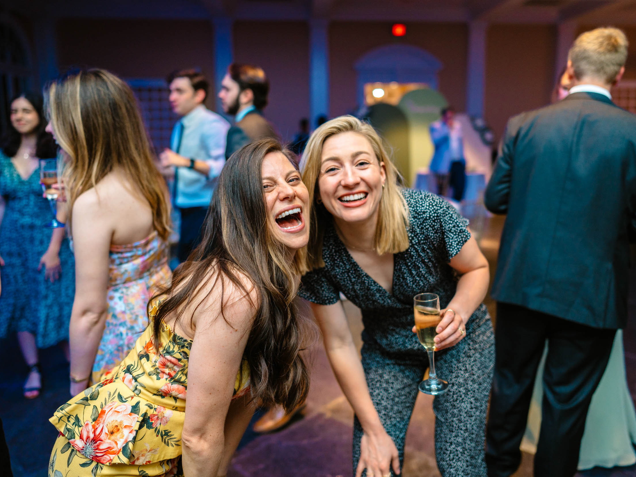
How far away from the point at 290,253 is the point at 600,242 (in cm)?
119

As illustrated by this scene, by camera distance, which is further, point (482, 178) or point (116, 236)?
point (482, 178)

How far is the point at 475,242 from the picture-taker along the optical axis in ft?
5.20

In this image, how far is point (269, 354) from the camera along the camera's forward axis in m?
1.24

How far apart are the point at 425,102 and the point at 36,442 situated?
7.68 meters

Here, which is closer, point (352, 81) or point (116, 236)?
point (116, 236)

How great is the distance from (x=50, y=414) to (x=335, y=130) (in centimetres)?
218

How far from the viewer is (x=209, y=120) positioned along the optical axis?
3204 mm

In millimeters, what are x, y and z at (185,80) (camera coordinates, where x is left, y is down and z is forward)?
(811, -974, 3200)

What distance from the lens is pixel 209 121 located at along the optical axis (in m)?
3.20

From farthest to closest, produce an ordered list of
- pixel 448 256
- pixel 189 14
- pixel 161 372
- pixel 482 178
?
pixel 189 14
pixel 482 178
pixel 448 256
pixel 161 372

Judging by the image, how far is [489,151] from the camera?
31.8ft

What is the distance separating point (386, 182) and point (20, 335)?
2.46 meters

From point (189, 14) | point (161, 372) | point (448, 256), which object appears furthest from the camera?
point (189, 14)

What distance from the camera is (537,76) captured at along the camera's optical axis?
11370mm

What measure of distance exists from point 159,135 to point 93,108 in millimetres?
9766

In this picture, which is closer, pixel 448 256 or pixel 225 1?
pixel 448 256

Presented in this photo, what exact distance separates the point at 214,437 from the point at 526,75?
39.1 ft

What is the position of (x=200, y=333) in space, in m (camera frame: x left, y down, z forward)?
(0.25, 0.20, 1.10)

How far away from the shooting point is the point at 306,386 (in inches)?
54.7

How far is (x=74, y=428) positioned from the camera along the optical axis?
1.20m

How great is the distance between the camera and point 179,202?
3.12 meters

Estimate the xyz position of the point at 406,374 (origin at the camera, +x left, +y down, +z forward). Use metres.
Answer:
(-0.27, 0.42, 1.60)
